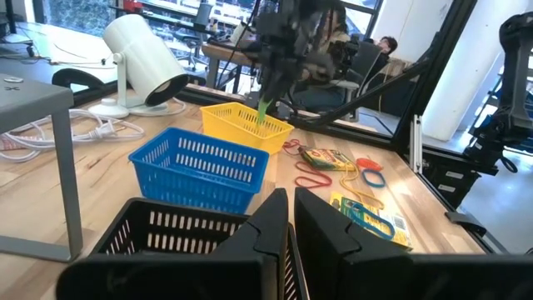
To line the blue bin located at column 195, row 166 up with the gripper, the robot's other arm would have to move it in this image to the right.
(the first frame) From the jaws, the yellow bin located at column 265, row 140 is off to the left as seen in the photo.
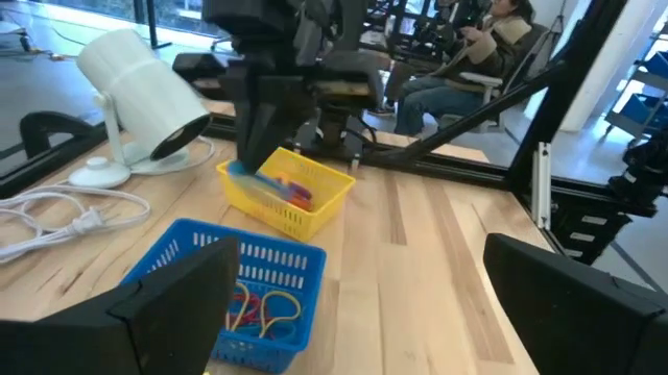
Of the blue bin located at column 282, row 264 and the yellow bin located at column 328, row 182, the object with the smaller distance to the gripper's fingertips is the blue bin.
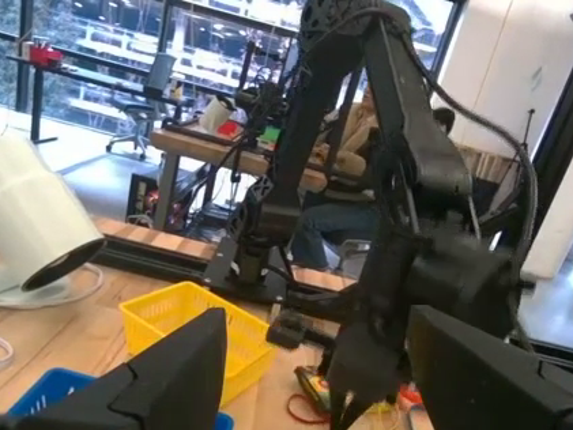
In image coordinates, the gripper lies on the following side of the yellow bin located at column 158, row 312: right.
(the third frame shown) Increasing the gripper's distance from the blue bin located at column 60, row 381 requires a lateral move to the right.
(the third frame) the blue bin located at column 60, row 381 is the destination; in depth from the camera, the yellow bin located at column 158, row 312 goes closer
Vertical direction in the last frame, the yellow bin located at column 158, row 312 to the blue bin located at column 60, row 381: down.
